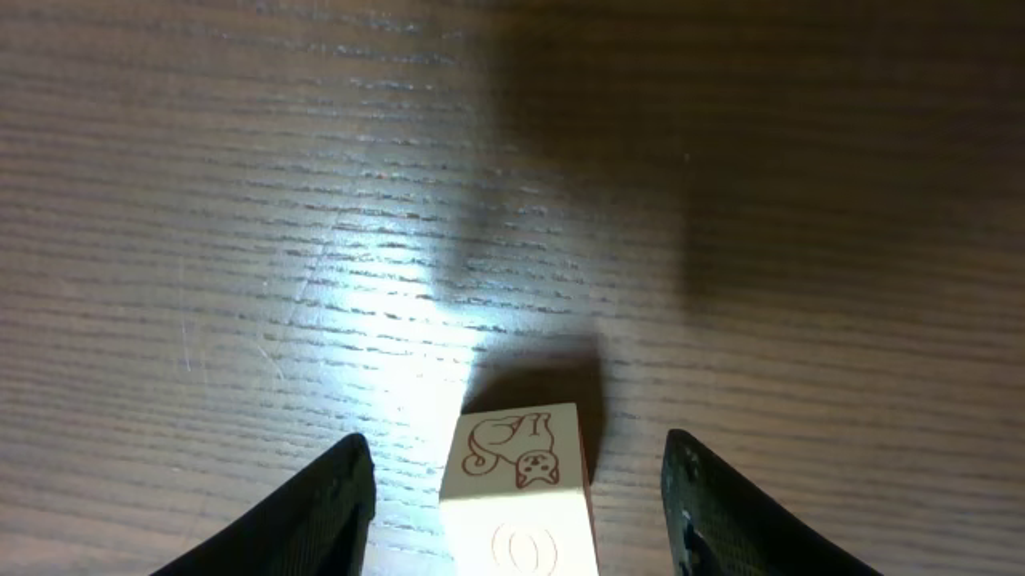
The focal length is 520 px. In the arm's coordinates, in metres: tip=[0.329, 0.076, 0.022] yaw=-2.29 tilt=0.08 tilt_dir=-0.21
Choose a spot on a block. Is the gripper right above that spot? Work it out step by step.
Block: pixel (514, 482)
Spot straight below the gripper: (513, 379)
Offset right in the picture ~ 0.001 m
Offset up in the picture ~ -0.009 m
Picture right, in the arm's axes = (cos(yaw), sin(yaw)) = (cos(-2.29), sin(-2.29)) = (-0.659, -0.752)
Picture up, in the arm's axes = (-sin(yaw), cos(yaw)) = (0.752, -0.659)
Move = offset right * picture right + offset up * picture up = 0.001 * (-0.659, -0.752) + (-0.009) * (0.752, -0.659) = (-0.007, 0.005) m
Target = tip + move = (0.329, 0.076) + (-0.007, 0.005) = (0.322, 0.081) m
Length of the move = sqrt((-0.007)**2 + 0.005**2) = 0.009 m
Lined up (within 0.02 m)? 0.009 < 0.02, so yes
